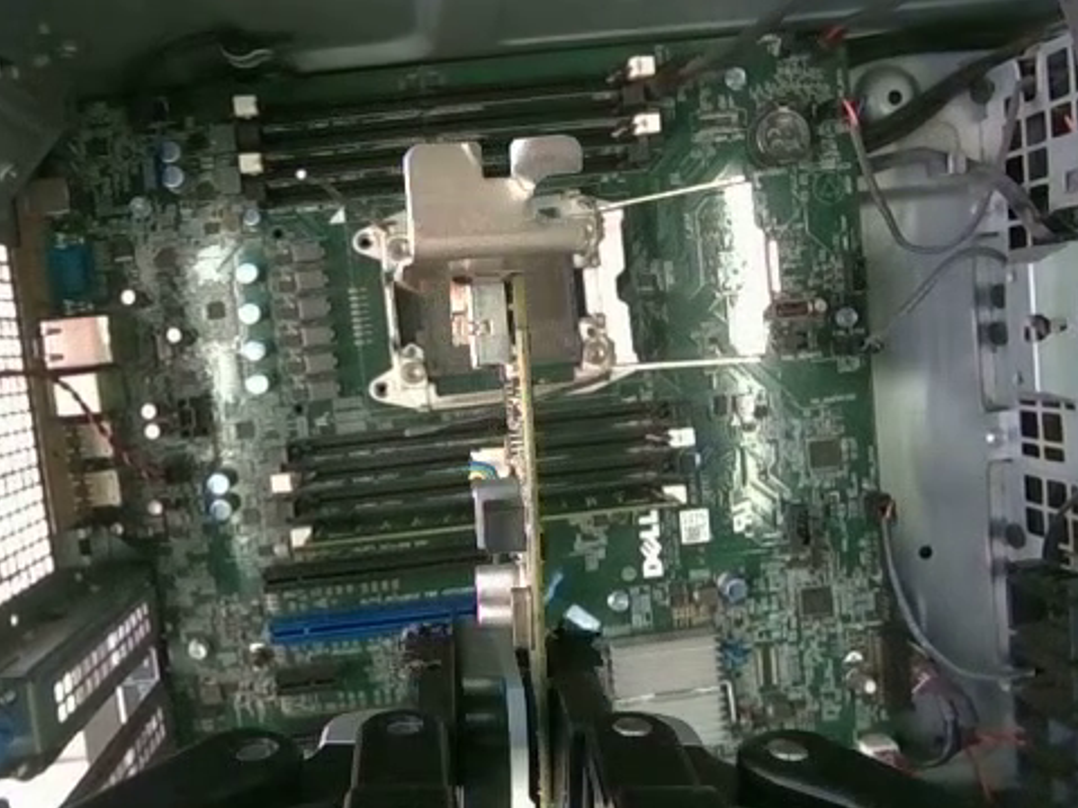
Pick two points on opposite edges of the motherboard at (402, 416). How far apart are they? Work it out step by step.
Actual span ≈ 30.5 cm
Edges: (61, 441), (869, 383)
Span in pixels = √((869 - 61)² + (441 - 383)²) = 810 px
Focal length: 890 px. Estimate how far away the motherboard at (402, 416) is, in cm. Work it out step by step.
Depth = focal length × actual span / span in pixels = 890 × 30.5 / 810 = 33.5 cm
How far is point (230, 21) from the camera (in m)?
0.28
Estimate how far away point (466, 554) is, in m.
0.34
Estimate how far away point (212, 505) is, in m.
0.33
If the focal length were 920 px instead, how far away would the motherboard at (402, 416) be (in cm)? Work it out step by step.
Depth = focal length × actual span / span in pixels = 920 × 30.5 / 810 = 34.6 cm
